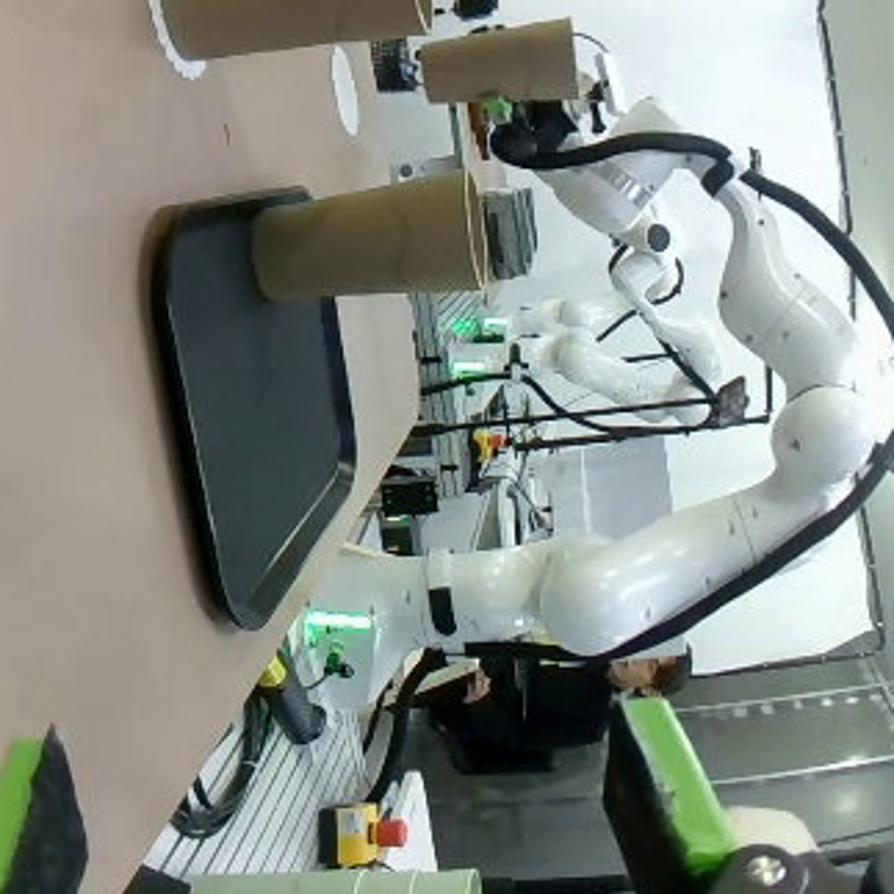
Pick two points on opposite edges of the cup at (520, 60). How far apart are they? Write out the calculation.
True size ≈ 15.4 cm
Endpoints: (422, 63), (574, 59)
Size in pixels = √((574 - 422)² + (63 - 59)²) = 152 px
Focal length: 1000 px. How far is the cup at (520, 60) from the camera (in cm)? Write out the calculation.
Distance = focal length · true size / size in pixels = 1000 · 15.4 / 152 = 101.3 cm
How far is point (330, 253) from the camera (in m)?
0.681
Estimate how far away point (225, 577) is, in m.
0.569
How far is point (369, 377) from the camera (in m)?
1.015
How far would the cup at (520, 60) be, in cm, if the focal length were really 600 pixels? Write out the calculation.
Distance = focal length · true size / size in pixels = 600 · 15.4 / 152 = 60.8 cm
